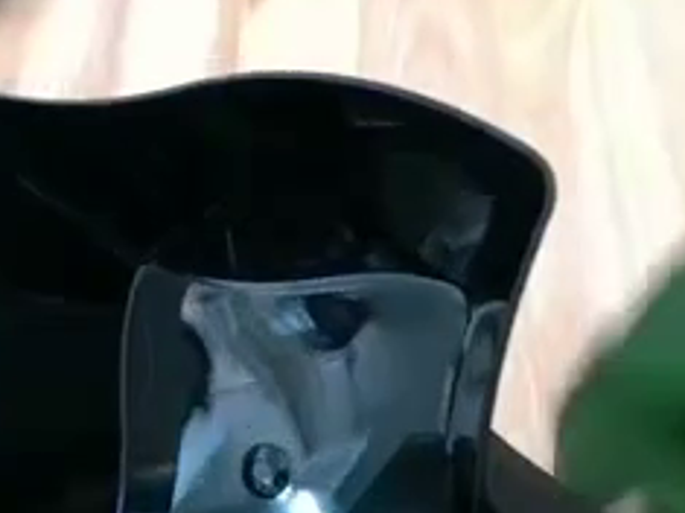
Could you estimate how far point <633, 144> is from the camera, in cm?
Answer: 28.5 cm
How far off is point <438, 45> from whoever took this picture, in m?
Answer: 0.330 m
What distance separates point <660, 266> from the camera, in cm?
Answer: 25.9 cm
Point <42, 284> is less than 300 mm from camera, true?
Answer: yep
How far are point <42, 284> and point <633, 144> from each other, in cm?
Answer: 20.6 cm
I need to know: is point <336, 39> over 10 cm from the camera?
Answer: yep
